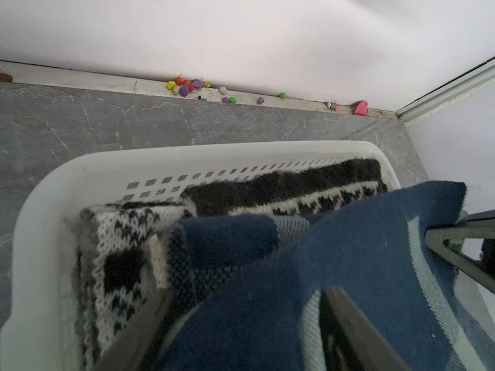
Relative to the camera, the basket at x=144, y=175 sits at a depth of 15.4 centimeters.
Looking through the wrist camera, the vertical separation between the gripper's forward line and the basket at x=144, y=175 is 0.6 centimeters up.
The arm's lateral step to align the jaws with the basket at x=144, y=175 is 5.7 centimeters left.
